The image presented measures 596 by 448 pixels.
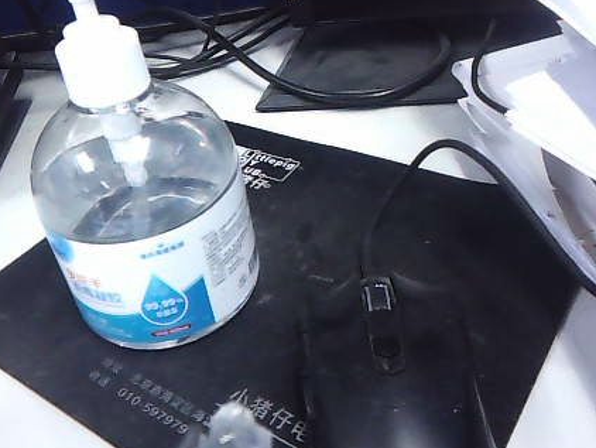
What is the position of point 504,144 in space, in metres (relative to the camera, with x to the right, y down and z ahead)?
(0.110, -0.042, 0.345)

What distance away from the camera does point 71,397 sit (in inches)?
10.35

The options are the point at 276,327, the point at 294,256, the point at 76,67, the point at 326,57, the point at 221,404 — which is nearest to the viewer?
the point at 76,67

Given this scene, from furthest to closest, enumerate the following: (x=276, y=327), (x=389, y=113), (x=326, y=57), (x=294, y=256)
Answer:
(x=326, y=57)
(x=389, y=113)
(x=294, y=256)
(x=276, y=327)

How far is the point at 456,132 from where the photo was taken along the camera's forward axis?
0.386 meters

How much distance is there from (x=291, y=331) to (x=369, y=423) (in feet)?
0.260

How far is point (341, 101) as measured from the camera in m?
0.418

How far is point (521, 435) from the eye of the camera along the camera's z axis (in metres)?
0.236

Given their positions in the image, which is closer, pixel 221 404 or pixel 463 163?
pixel 221 404

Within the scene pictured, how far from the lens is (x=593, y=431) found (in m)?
0.234

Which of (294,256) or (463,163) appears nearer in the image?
(294,256)

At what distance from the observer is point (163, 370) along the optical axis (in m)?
0.269

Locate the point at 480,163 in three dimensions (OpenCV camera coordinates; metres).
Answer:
(0.093, -0.031, 0.332)

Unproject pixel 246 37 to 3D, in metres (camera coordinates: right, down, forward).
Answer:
(-0.043, -0.158, 0.533)

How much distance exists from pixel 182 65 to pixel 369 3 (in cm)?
14.9

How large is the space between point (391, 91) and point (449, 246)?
142mm

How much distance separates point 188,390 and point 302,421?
0.048 meters

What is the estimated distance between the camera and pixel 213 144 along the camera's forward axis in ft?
0.815

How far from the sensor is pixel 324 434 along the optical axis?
20.9 cm

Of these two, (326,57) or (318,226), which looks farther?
(326,57)

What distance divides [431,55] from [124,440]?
1.053 ft

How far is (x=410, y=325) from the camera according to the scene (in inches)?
9.16

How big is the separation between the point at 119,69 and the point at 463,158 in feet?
0.693
